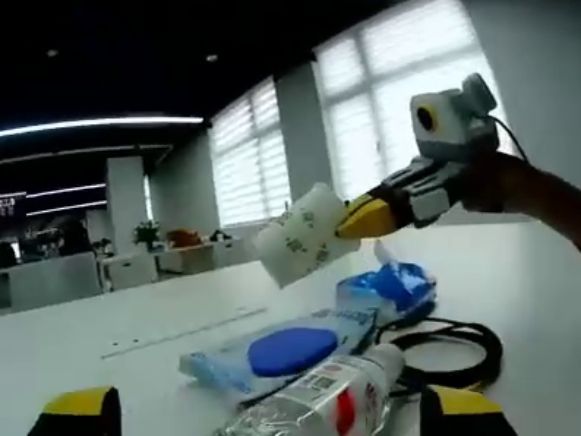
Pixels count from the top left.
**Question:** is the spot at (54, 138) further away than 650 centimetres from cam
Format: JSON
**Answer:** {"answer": false}

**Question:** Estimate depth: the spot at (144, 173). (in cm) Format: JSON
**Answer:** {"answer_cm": 556}

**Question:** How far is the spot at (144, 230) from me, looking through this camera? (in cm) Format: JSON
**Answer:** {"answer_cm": 354}

